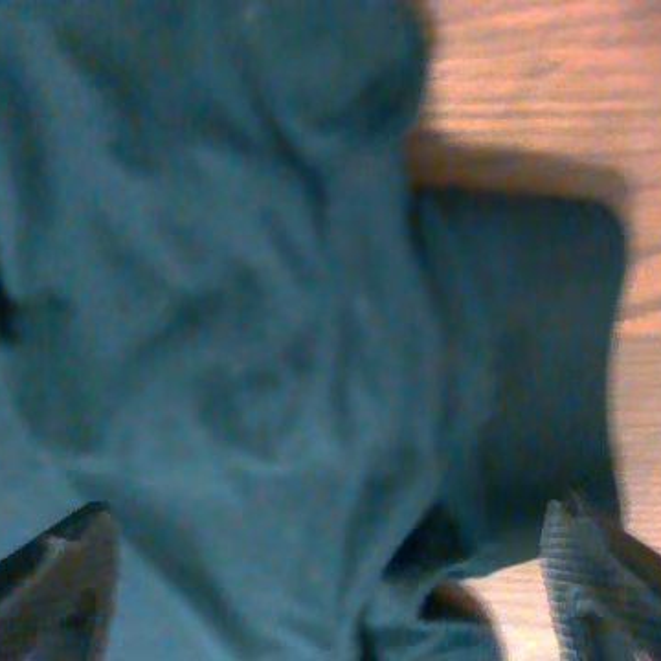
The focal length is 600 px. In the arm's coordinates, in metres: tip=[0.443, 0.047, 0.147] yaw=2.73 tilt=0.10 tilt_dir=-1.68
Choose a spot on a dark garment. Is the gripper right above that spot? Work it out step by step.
Dark garment: at (116, 292)
Going straight down, the gripper lands at: (338, 288)
Gap right in the image: about -0.093 m
Gap up in the image: about -0.004 m
Image right, in the arm's axes = (cos(yaw), sin(yaw)) = (cos(2.73), sin(2.73)) = (-0.916, 0.400)
Image up, in the arm's axes = (-sin(yaw), cos(yaw)) = (-0.400, -0.916)
Move = gap right * image right + gap up * image up = -0.093 * (-0.916, 0.400) + (-0.004) * (-0.400, -0.916) = (0.087, -0.034) m
New position = tip + move = (0.443, 0.047) + (0.087, -0.034) = (0.530, 0.013) m
Distance to move = sqrt(0.087^2 + (-0.034)^2) = 0.093 m
Lined up (within 0.02 m)? 0.093 >= 0.02, so no
